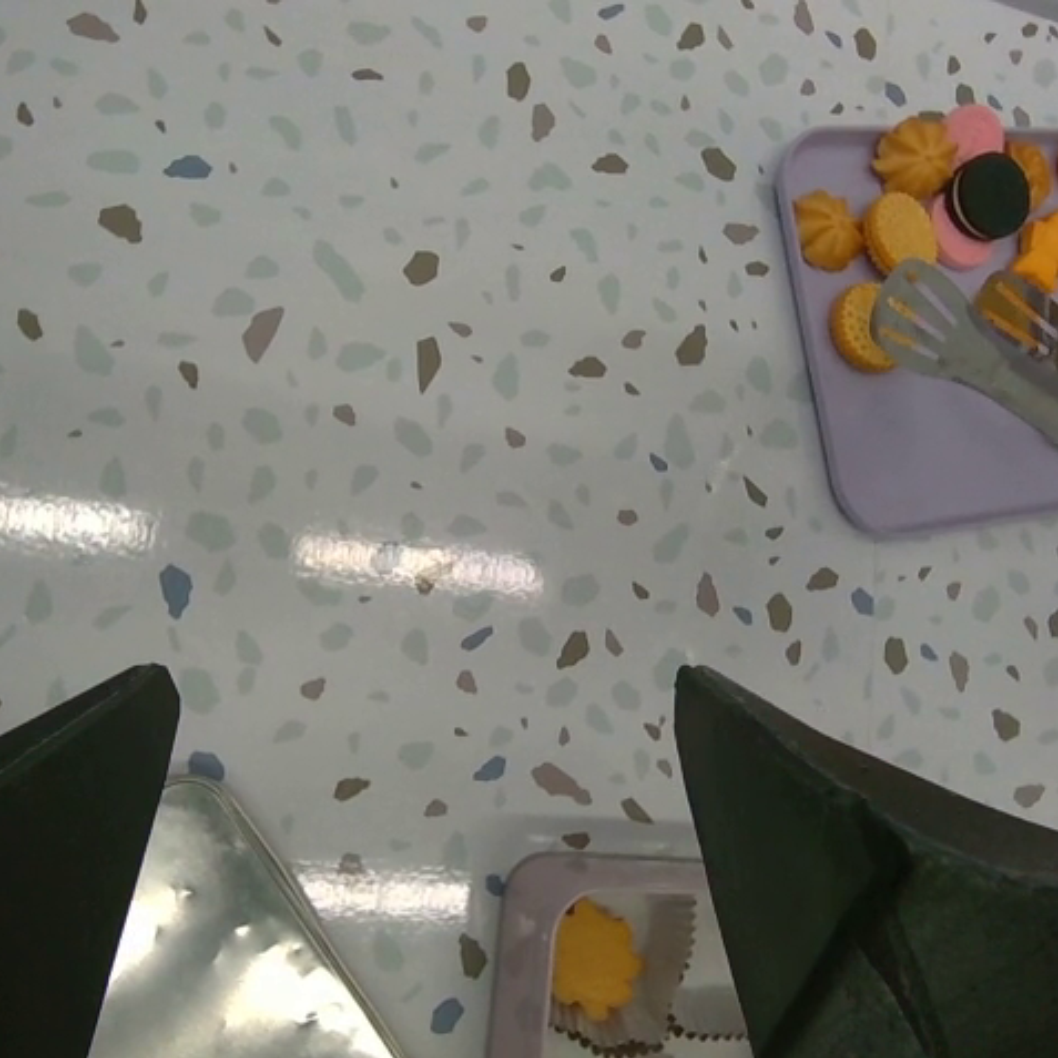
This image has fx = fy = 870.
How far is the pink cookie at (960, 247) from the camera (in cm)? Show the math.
Real span: about 3.6 cm
Opposite edges: (932, 219), (978, 265)
Span in the image = sqrt((978 - 932)^2 + (265 - 219)^2) = 65 px
Distance = focal length * real span / span in the image = 870 * 3.6 / 65 = 48.2 cm
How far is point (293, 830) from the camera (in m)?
0.356
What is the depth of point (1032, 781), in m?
0.455
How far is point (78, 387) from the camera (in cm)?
35.4
